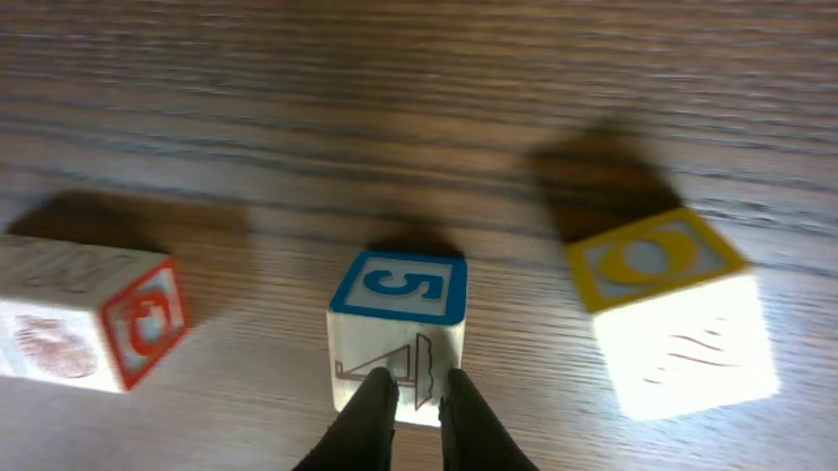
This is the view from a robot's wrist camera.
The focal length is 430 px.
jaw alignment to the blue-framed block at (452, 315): right: 0.8 cm, then up: 1.6 cm
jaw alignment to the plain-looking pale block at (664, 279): right: 4.9 cm, then up: 2.9 cm
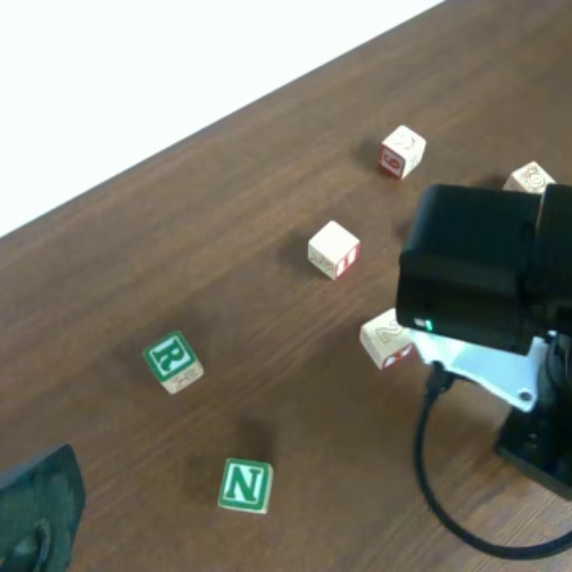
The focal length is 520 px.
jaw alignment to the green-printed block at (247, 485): left: 5.9 cm, then down: 19.2 cm
